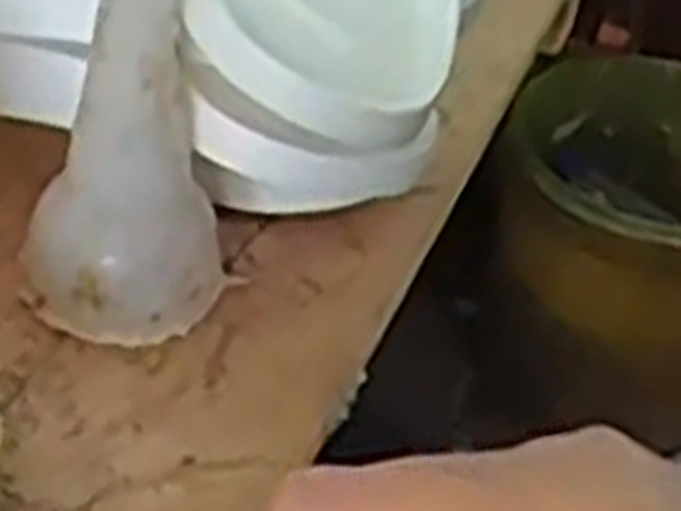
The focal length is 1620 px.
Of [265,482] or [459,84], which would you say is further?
[459,84]

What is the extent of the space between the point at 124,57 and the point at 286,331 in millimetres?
120

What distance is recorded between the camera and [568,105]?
5.187 ft

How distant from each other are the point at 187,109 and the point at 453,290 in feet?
3.474

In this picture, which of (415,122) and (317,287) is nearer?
(415,122)

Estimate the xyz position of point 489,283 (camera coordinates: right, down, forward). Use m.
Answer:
(0.140, 0.027, 1.564)

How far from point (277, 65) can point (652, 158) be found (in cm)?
115.0

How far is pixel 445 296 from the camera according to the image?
160.8 cm

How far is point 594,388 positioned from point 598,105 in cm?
27.3

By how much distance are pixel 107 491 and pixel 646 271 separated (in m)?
0.981

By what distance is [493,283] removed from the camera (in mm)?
1549

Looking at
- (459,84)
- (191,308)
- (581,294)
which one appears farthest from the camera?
(581,294)

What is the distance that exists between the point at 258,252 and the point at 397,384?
3.432ft

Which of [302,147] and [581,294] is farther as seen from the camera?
[581,294]

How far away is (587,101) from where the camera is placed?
159.1cm

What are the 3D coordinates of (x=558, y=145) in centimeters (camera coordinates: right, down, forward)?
(20.8, -10.6, 158.3)

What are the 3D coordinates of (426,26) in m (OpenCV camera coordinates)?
(0.028, -0.075, 0.532)

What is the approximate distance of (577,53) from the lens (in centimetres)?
159.5

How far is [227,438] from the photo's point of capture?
0.530 metres

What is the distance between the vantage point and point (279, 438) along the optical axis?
21.16 inches

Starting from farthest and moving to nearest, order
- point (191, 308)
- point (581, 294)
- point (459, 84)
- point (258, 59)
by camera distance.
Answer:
point (581, 294), point (459, 84), point (191, 308), point (258, 59)

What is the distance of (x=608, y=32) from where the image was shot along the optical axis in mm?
1591

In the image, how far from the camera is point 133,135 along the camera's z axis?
52.9 cm
